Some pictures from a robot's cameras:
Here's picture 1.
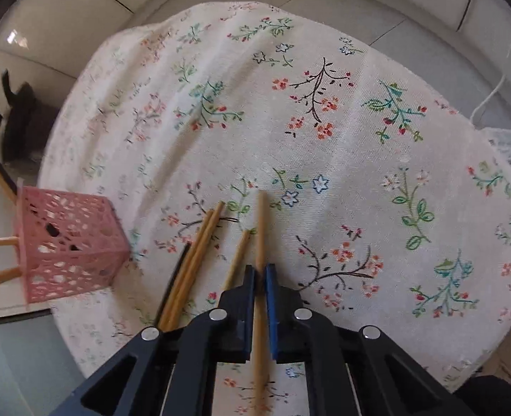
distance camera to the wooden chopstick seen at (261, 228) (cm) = 12.3
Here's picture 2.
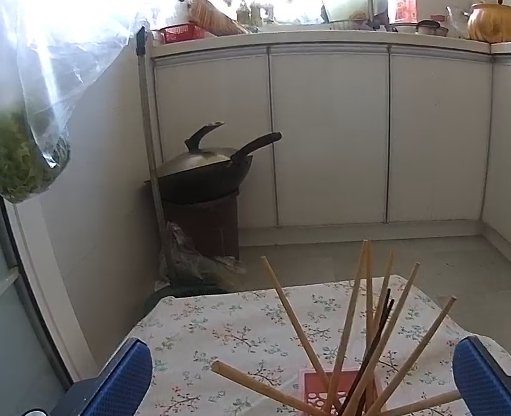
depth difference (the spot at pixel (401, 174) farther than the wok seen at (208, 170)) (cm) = 27.0
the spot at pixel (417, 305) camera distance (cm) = 54.5
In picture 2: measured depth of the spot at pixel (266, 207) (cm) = 134.4
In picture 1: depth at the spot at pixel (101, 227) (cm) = 16.4
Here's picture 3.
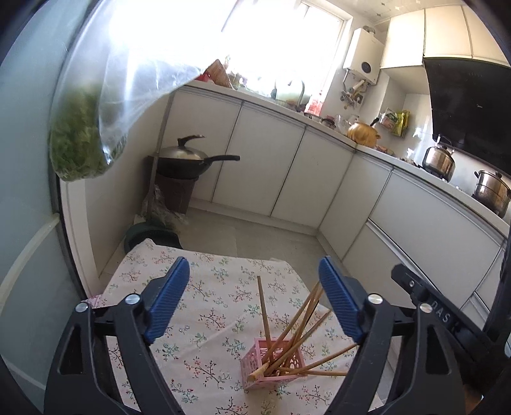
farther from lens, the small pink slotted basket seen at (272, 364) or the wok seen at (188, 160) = wok
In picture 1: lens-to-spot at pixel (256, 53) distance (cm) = 13.3
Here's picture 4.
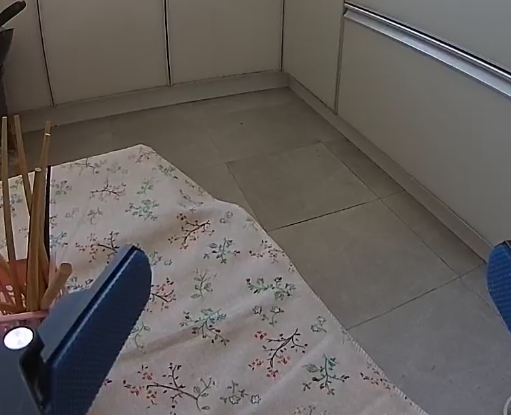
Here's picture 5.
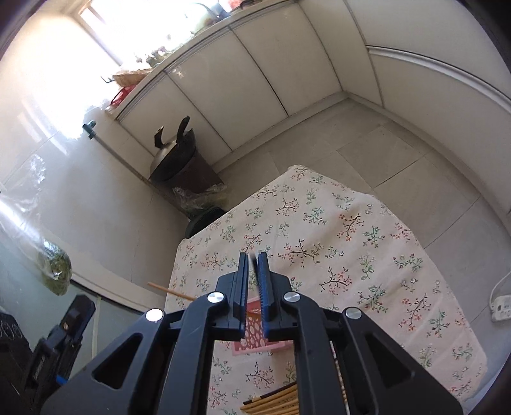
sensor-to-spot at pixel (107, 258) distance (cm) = 51.8
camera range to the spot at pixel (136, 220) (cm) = 74.3
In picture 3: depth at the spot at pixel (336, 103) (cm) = 151.9
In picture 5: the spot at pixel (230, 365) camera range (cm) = 28.7
